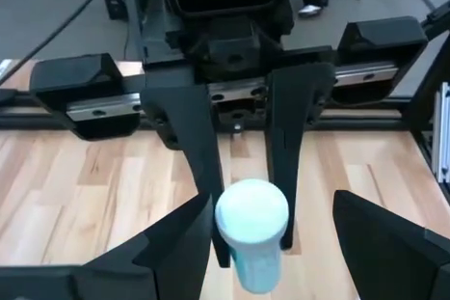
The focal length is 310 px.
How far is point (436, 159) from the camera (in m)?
0.49
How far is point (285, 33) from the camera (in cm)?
14.9
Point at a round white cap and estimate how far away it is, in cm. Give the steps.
Location: (251, 213)
Opposite edges: (251, 179), (251, 243)
Apparent size = 243 - 179 = 64 px
Real size ≈ 2.3 cm
Depth = focal length · real size / apparent size = 310 · 2.3 / 64 = 11.1 cm
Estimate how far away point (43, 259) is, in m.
0.37
